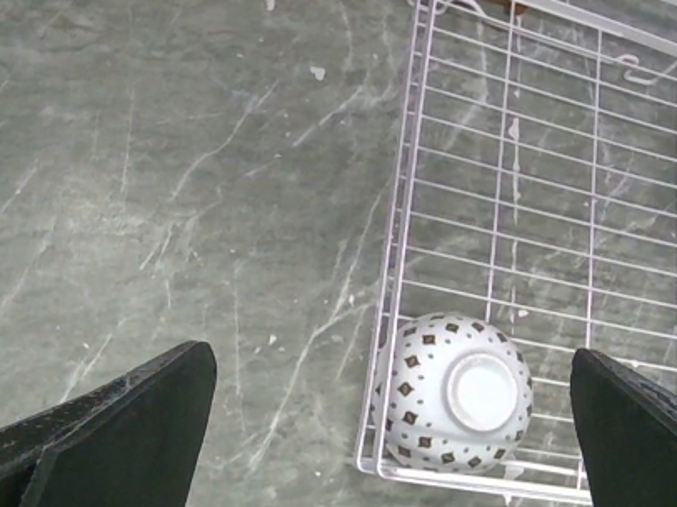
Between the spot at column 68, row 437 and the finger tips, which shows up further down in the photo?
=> the spot at column 68, row 437
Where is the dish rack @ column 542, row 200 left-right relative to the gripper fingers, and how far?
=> 12 centimeters right
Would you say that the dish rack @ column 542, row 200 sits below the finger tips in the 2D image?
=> no
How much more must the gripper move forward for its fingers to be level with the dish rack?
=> ~34 centimeters
